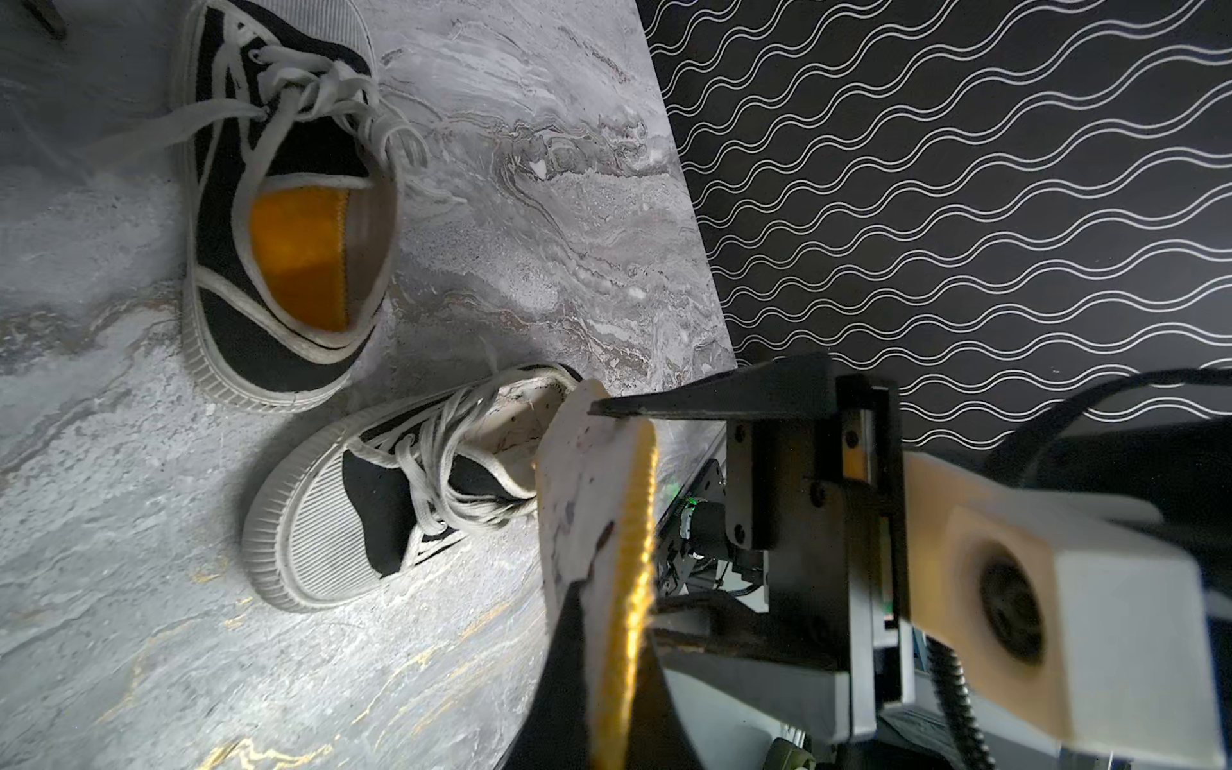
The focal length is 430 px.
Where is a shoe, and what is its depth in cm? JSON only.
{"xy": [417, 471], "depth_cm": 24.7}
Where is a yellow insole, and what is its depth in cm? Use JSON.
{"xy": [297, 226], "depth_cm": 23.5}
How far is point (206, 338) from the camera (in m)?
0.201
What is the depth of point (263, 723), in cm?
23.6
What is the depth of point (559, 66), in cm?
45.2
